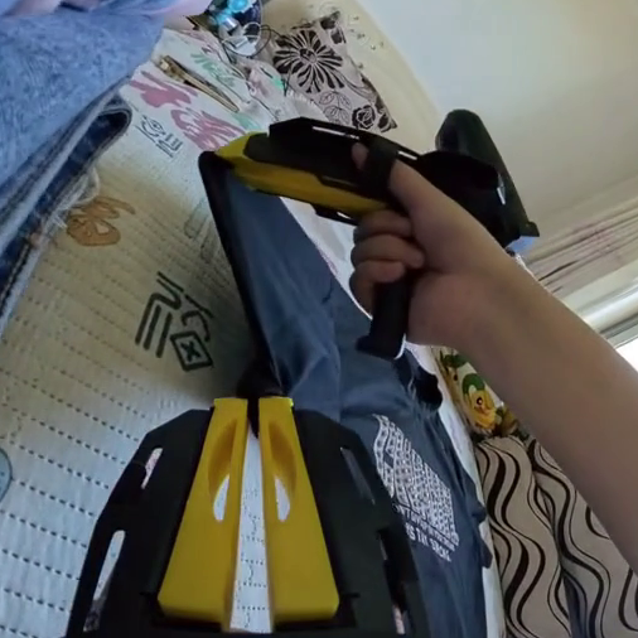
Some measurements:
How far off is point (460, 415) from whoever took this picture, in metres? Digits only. 1.429
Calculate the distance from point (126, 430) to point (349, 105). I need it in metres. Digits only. 1.826
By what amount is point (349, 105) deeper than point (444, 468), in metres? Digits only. 0.913
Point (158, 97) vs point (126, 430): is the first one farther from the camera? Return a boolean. true
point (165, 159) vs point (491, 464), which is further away point (491, 464)
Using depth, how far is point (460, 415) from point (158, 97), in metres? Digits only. 1.483
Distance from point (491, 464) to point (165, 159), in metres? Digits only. 1.464
